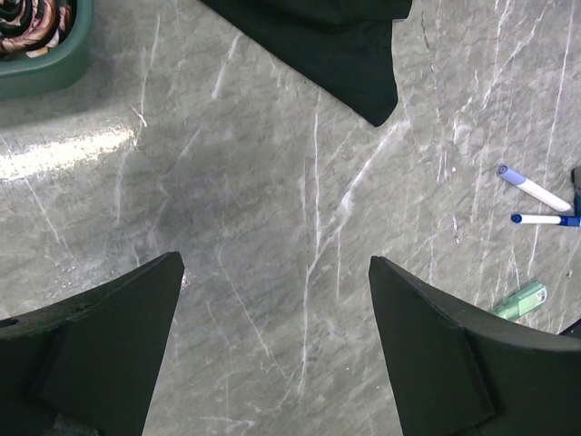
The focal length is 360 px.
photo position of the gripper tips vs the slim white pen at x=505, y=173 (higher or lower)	lower
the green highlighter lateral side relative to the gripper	right
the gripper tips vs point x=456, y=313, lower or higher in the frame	higher
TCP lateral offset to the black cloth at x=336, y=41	right by 0.038 meters
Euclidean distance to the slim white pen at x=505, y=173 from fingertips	0.308 meters
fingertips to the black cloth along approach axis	0.182 meters
